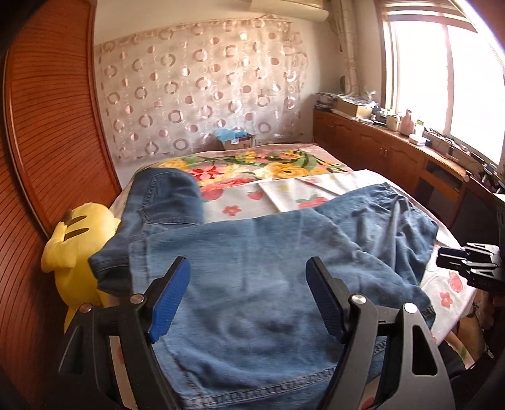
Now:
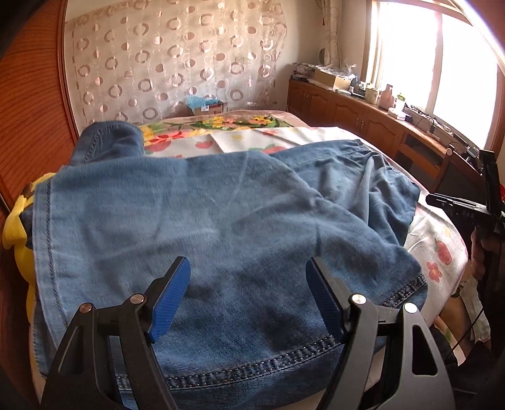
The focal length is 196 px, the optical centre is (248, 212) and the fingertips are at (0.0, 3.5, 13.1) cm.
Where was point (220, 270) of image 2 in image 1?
[296, 312]
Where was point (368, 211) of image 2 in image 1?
[394, 256]
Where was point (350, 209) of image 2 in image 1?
[381, 257]
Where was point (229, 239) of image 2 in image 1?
[297, 288]
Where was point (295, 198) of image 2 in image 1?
[342, 252]
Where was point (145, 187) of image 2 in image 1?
[227, 247]
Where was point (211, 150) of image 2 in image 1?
[263, 201]
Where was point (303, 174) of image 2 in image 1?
[343, 225]
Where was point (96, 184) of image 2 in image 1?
[187, 246]
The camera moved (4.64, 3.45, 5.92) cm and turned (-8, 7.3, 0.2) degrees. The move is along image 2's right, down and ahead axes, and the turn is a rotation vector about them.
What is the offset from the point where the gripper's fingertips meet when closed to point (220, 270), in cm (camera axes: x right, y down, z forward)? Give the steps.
Same point in image 1: (296, 312)
Lens distortion: too large to triangulate
Estimated depth ≈ 14.3 cm
Right of the camera ≈ -2.2 cm
Down from the camera ≈ 4.4 cm
Offset = (right, down, depth) − fingertips = (-2.2, 4.4, 14.3) − (0.0, 3.5, 13.1) = (-2.2, 0.9, 1.2) cm
If I closed now, would that point be between the fingertips? maybe
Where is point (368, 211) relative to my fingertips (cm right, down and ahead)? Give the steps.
Same point in image 1: (394, 256)
Lens distortion: too large to triangulate
Estimated depth ≈ 21.9 cm
Right of the camera ≈ 15.5 cm
Down from the camera ≈ -0.2 cm
Offset = (right, down, depth) − fingertips = (15.5, -0.2, 21.9) − (0.0, 3.5, 13.1) = (15.5, -3.7, 8.8) cm
If I closed now, would that point be between the fingertips? no
